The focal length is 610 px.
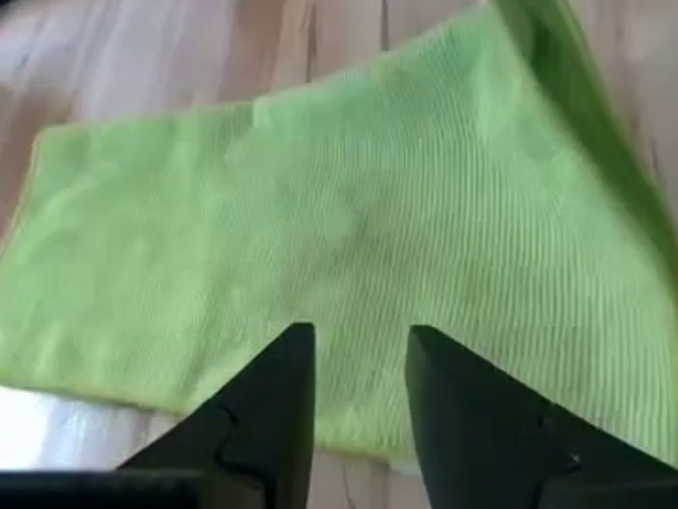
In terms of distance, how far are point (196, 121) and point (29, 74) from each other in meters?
0.198

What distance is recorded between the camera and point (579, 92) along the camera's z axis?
0.660 ft

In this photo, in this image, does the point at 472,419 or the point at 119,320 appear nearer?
the point at 472,419

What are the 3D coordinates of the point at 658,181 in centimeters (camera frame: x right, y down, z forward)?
(9.7, -2.2, 18.7)

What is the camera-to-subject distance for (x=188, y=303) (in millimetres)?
238

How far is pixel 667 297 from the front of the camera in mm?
167

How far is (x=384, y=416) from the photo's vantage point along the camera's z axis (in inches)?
7.25

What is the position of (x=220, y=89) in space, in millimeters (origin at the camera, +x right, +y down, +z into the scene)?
(-60, -84, 305)

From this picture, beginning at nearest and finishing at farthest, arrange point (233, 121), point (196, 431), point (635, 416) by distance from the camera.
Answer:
point (196, 431) < point (635, 416) < point (233, 121)

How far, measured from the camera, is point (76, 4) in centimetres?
43.1

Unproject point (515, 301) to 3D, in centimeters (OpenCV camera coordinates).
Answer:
(5.2, 1.4, 18.4)

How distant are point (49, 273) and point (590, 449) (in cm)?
27.5

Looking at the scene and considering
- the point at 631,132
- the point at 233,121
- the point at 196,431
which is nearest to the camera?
the point at 196,431

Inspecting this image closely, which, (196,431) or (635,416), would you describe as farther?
(635,416)

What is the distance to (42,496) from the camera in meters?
0.034

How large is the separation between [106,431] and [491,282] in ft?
0.503

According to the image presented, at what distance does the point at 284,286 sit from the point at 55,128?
20.9cm

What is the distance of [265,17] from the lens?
0.320 meters

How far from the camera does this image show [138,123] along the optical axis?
0.313m

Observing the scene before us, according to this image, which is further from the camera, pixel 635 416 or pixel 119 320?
pixel 119 320

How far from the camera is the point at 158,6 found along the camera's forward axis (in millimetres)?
376

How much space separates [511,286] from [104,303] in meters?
0.170

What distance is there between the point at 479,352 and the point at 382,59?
0.133 meters
